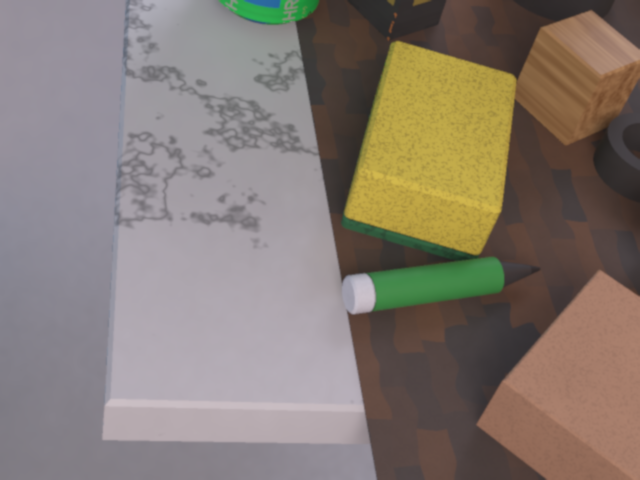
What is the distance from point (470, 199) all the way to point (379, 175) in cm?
4.0

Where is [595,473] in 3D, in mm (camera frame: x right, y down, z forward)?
(101, 86, 371)

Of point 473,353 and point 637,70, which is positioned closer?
point 473,353

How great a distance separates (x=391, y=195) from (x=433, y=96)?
0.064 meters

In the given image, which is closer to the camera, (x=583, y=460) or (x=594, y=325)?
(x=583, y=460)

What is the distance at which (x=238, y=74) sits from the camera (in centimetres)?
51.5

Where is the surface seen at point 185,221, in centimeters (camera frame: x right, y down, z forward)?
(-5.9, -0.8, 44.4)

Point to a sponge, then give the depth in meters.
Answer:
(433, 154), 0.446 meters

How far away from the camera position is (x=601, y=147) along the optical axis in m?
0.515

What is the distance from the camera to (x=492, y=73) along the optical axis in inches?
19.41

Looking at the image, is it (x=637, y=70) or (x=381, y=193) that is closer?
(x=381, y=193)

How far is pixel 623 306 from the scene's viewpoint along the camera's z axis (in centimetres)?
41.4

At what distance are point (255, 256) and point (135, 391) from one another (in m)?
0.086

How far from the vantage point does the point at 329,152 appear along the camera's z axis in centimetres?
48.9

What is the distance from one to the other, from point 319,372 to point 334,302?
37 millimetres

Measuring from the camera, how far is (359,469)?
1442mm

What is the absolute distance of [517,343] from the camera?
1.423 ft

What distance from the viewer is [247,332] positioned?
16.18 inches
